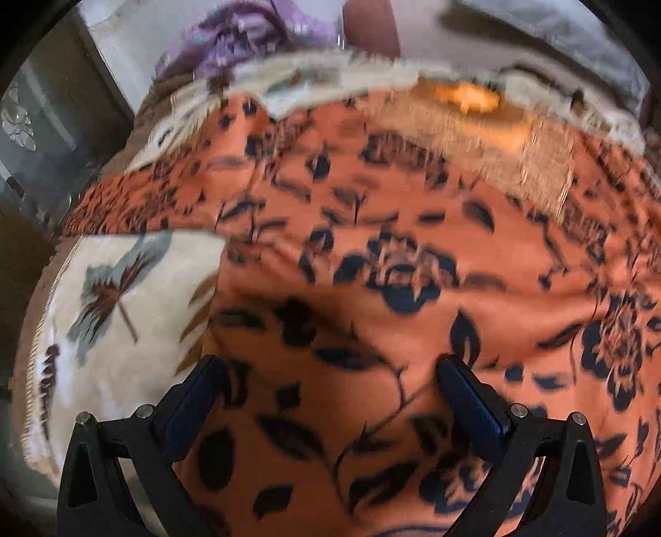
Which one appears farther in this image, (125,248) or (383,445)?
(125,248)

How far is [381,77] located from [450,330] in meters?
0.380

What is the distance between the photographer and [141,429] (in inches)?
2.06

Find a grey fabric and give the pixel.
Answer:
[557,29]

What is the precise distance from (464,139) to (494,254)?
13.8 cm

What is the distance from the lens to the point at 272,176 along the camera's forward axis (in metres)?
0.174

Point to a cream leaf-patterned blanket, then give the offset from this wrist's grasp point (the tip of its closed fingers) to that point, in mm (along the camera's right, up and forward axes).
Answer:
[124,314], offset (-149, 12, 9)

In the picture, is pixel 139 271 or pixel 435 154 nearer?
pixel 139 271

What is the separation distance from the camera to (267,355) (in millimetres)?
113

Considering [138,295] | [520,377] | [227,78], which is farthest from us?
[227,78]

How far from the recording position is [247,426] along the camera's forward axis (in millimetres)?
98

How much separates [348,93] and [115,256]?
33.3 cm

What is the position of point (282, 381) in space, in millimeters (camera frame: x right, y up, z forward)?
(-21, -44, 107)

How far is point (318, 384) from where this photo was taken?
0.104 m

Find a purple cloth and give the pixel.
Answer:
(243, 37)

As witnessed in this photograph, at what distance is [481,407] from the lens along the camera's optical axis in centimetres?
6.8

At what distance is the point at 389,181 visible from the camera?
0.164 meters

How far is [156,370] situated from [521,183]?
0.299m

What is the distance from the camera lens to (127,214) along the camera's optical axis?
0.680 feet

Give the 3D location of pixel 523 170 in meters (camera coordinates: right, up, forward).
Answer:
(0.174, 0.102, 0.161)
